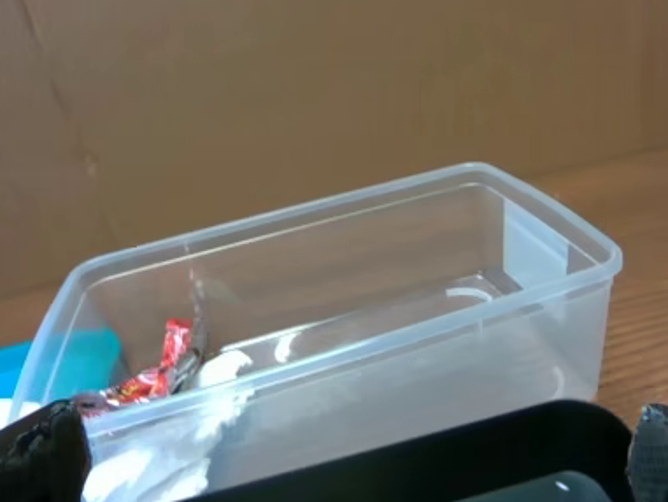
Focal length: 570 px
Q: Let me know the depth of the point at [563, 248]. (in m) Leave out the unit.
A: 0.346
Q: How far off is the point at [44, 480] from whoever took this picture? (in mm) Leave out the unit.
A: 86
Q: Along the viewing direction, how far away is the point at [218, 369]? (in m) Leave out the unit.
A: 0.387
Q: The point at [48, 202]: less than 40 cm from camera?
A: no
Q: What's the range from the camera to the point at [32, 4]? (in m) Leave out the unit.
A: 0.503
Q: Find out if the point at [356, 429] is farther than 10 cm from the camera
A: yes
